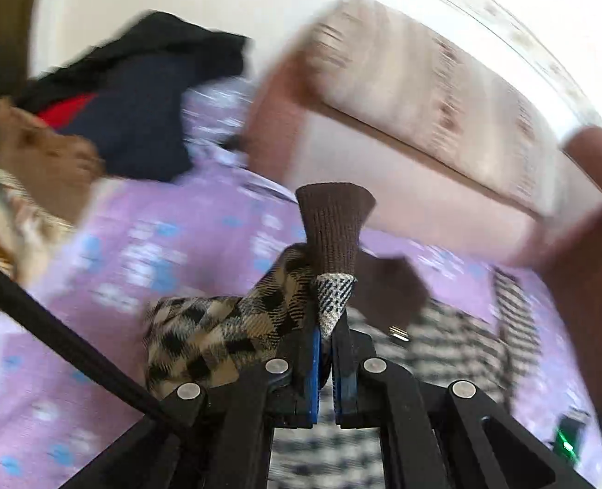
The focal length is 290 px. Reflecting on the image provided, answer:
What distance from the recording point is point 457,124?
1.483ft

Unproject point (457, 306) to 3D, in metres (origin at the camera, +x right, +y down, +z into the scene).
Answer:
(0.291, 0.118, 0.468)

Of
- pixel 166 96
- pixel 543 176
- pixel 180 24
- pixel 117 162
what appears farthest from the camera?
pixel 543 176

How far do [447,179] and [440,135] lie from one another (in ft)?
0.34

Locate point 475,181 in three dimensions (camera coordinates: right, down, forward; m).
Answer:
(0.367, -0.133, 0.509)

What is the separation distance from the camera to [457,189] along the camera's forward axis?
52.7cm

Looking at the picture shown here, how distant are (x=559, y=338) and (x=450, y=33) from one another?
2.849 feet

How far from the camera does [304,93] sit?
1.524ft

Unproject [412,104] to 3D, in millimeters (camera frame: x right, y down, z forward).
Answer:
(190, -246, 428)

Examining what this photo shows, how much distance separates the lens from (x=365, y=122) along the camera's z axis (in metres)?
0.46

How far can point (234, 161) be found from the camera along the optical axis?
50.4 centimetres

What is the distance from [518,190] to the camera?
1.690 feet

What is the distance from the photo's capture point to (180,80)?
444mm

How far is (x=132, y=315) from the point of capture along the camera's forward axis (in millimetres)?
275

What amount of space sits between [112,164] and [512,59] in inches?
38.59

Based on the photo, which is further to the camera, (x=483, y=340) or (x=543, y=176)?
(x=543, y=176)

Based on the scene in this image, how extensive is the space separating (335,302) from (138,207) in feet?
1.15

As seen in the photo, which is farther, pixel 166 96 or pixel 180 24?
pixel 180 24

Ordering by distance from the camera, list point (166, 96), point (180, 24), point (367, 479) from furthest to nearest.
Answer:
point (180, 24) > point (166, 96) > point (367, 479)

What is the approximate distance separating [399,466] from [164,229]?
37.9 cm

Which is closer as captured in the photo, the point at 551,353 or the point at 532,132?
the point at 551,353

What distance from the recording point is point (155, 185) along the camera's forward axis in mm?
381

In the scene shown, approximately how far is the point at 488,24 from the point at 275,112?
2.083ft
